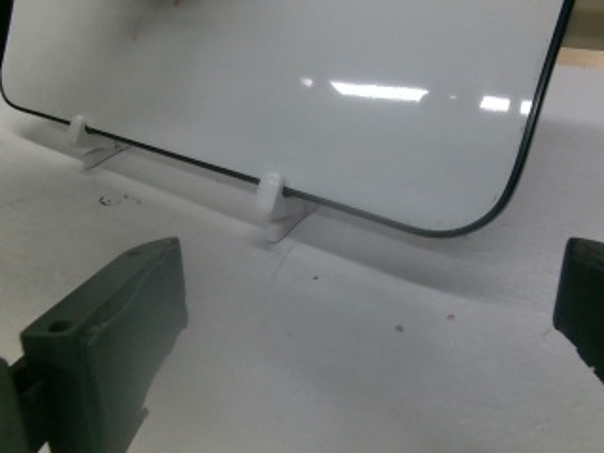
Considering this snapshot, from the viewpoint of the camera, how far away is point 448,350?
15.4cm

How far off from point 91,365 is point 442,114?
0.15 meters

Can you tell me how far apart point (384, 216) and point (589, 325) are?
0.333 feet

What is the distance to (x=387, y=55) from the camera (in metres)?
0.17

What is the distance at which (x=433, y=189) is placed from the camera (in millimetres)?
163

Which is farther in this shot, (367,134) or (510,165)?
(367,134)

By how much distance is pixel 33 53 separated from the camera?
0.32 meters

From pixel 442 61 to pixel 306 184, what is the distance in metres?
0.08

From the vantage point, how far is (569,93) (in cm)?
28.3

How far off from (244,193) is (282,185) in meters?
0.06

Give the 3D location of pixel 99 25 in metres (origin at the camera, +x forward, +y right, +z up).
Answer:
(0.282, -0.135, 0.134)

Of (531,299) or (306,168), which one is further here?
(306,168)

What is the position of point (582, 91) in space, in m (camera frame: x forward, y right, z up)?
(0.283, 0.205, 0.099)

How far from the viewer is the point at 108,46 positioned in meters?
0.28

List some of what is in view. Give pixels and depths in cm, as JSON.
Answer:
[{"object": "small reddish trace", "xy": [134, 34], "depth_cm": 26.2}]

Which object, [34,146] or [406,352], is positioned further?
[34,146]

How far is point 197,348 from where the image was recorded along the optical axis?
0.568ft

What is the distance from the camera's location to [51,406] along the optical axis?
65mm
